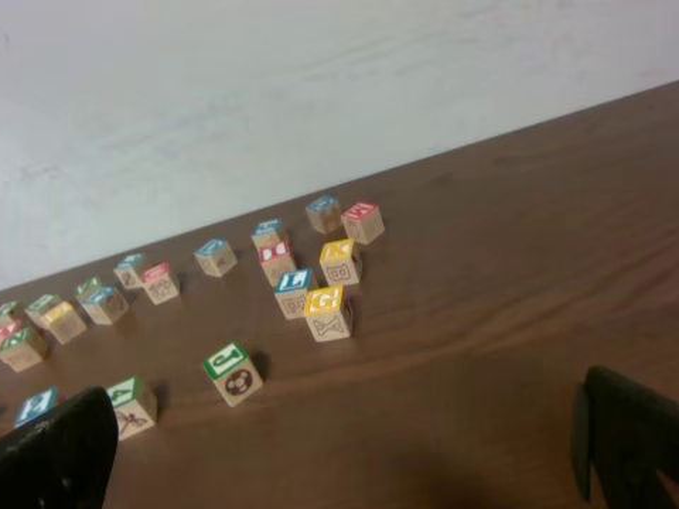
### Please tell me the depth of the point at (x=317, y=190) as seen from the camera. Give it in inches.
approx. 25in

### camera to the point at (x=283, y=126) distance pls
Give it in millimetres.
approx. 577mm

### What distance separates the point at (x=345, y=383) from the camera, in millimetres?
approx. 323mm

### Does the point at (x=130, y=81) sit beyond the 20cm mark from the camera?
yep

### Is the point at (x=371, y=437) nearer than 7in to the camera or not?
nope

